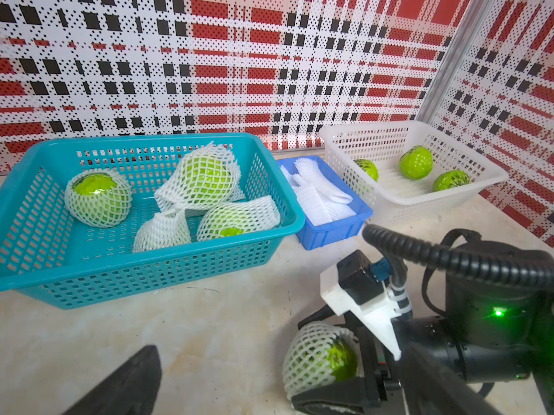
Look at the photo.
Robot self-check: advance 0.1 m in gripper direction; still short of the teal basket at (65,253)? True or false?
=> true
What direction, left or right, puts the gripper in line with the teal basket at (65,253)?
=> left
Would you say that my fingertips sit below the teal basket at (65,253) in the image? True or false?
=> true
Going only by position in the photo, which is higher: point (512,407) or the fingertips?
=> the fingertips
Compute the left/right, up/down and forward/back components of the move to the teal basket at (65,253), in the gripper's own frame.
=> left by 0.302 m, down by 0.112 m, forward by 0.229 m
